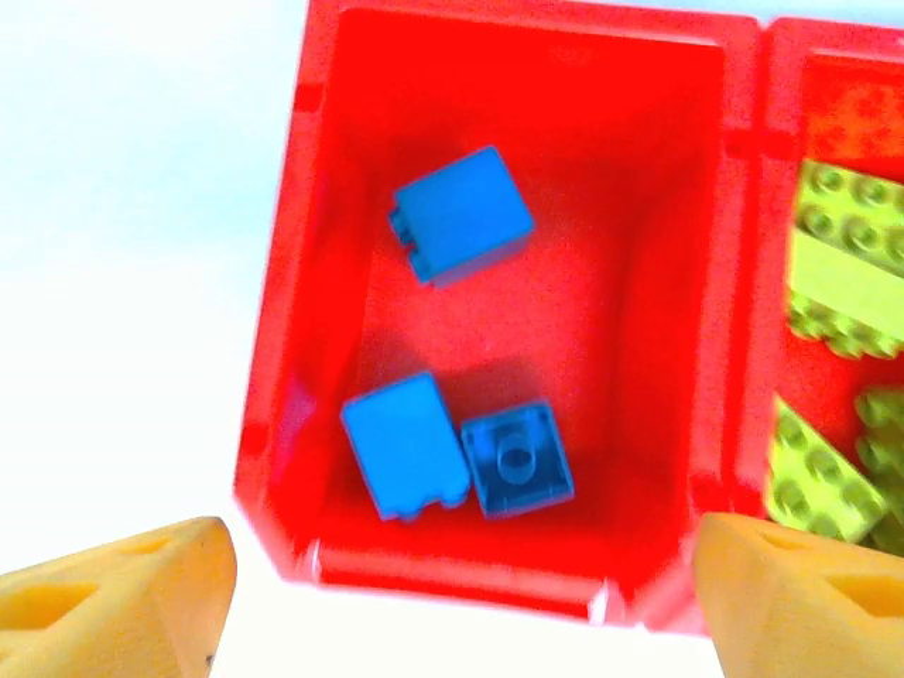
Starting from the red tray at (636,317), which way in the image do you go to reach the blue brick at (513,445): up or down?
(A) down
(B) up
A
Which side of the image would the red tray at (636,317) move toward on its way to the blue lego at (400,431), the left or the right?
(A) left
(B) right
A
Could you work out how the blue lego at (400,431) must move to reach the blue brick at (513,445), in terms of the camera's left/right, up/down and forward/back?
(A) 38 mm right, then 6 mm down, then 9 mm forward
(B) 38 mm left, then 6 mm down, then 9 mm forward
A
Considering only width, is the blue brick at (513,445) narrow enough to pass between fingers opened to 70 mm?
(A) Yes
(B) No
A
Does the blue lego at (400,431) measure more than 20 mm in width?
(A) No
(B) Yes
B
